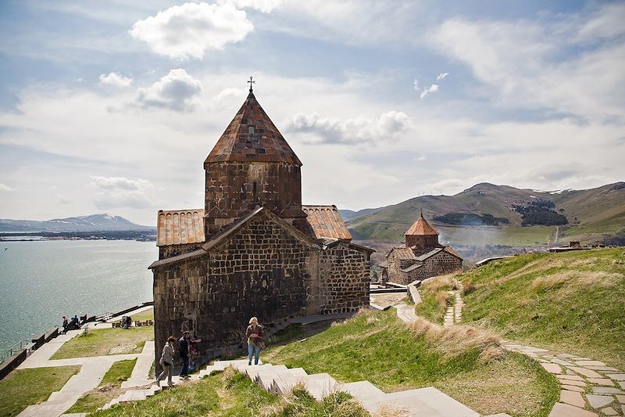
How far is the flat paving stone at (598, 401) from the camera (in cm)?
523.4
